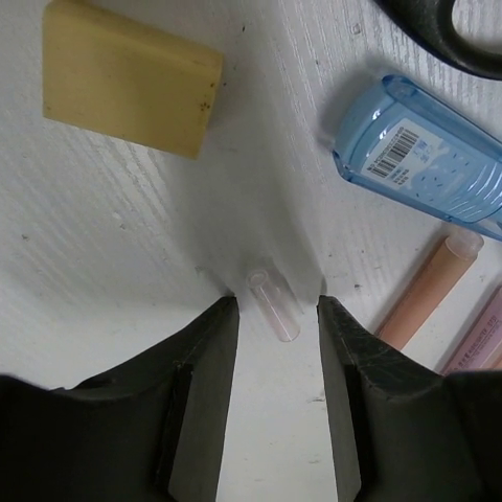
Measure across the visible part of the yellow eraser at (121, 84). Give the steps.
Actual size ≈ 2.3 cm
Edge pixels: (107, 135), (139, 22)
Size in the image = √((139 − 107)² + (135 − 22)²) = 117 px
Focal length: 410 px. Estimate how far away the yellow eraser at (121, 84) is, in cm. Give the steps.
Distance = focal length × actual size ÷ size in the image = 410 × 2.3 ÷ 117 = 8.1 cm
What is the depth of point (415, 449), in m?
0.039
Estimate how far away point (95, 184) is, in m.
0.107
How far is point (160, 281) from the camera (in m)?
0.135
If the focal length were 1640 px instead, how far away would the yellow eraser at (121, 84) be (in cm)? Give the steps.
Distance = focal length × actual size ÷ size in the image = 1640 × 2.3 ÷ 117 = 32.2 cm
